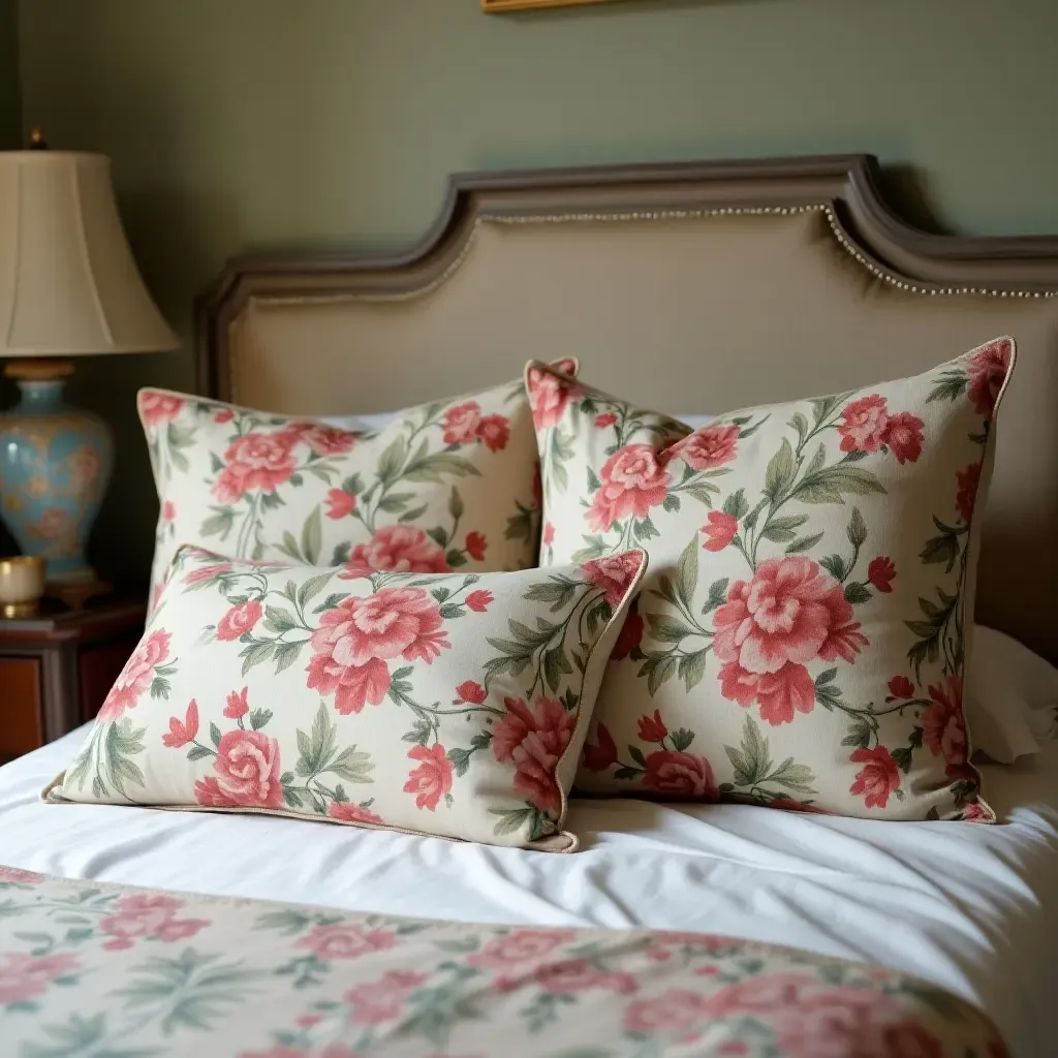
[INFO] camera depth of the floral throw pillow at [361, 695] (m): 2.05
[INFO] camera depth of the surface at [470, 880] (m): 1.93
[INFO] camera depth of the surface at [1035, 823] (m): 2.06
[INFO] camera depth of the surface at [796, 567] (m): 2.08
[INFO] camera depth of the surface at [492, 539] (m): 2.34
